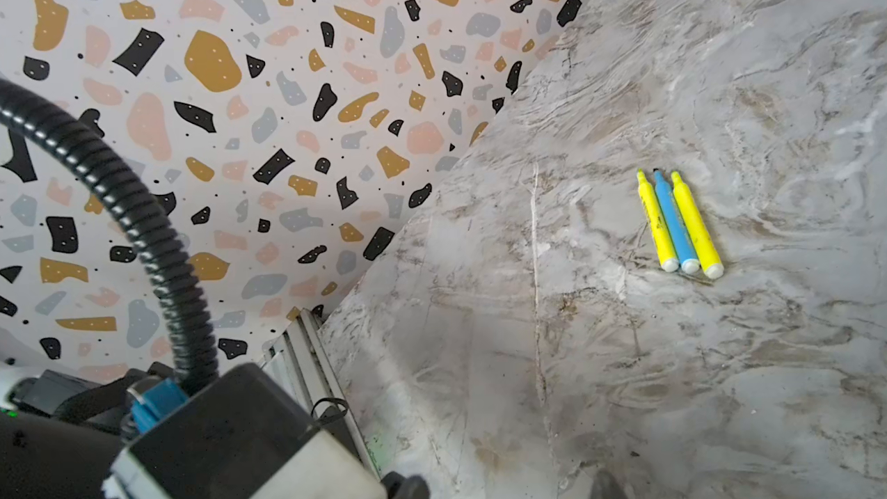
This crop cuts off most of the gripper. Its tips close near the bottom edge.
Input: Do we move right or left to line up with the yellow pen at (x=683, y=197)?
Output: right
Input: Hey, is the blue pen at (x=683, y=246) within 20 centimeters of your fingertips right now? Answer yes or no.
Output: no
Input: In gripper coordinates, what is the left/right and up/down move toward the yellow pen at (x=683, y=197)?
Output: right 16.8 centimeters; down 8.5 centimeters
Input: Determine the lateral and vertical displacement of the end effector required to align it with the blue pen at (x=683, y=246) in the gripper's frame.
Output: right 15.7 centimeters; down 11.1 centimeters
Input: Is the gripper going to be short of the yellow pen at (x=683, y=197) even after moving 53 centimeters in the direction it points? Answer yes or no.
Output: no
